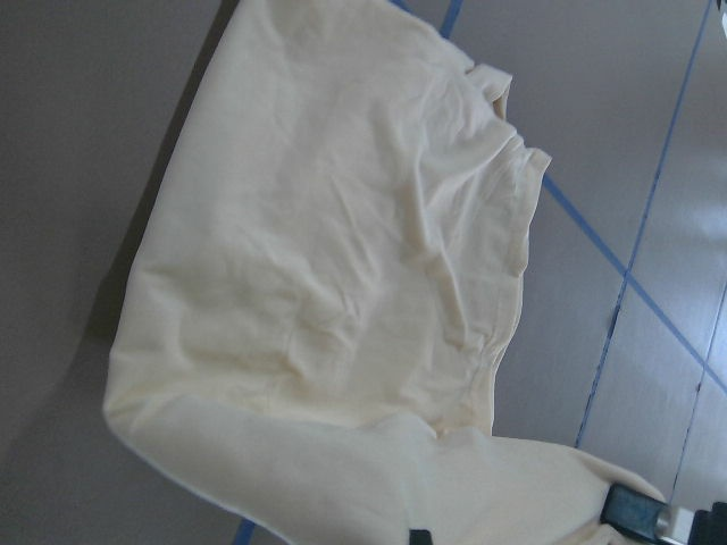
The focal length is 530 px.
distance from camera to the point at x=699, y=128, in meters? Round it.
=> Approximately 0.71 meters.
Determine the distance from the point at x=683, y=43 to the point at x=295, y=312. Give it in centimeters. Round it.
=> Best guess: 63 centimeters.
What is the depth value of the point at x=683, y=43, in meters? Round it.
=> It's roughly 0.64 meters from the lens.
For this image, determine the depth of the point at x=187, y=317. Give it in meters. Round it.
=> Close to 0.25 meters.
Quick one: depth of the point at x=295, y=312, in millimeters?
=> Approximately 286 millimeters.
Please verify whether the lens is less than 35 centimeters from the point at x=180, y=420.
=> yes
